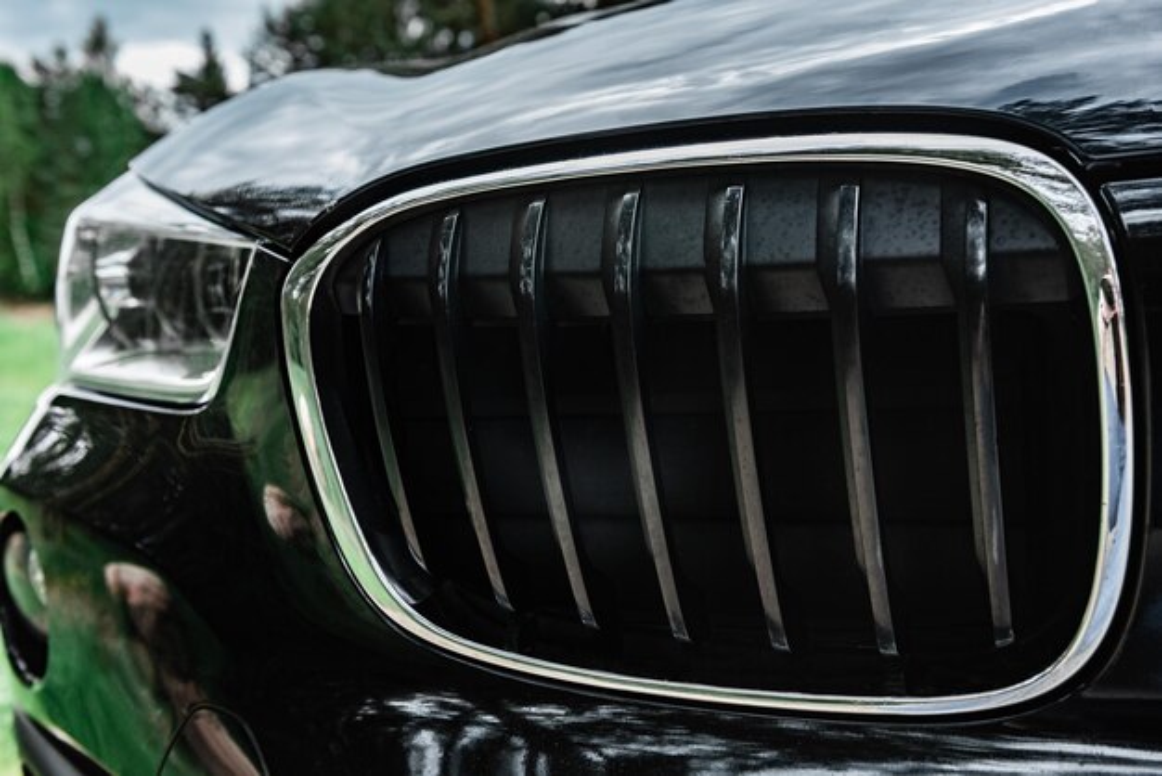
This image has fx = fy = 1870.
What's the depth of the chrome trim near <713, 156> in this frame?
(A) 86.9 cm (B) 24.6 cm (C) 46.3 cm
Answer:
A
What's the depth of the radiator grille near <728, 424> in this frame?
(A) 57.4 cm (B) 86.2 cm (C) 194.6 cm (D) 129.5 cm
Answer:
B
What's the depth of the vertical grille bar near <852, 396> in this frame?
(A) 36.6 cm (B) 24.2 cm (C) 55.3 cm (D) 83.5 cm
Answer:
D
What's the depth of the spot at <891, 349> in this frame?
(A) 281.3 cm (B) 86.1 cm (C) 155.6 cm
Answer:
B
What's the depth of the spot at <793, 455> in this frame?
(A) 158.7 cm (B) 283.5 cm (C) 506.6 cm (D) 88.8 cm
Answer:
D
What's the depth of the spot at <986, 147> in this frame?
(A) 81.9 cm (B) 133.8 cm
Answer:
A
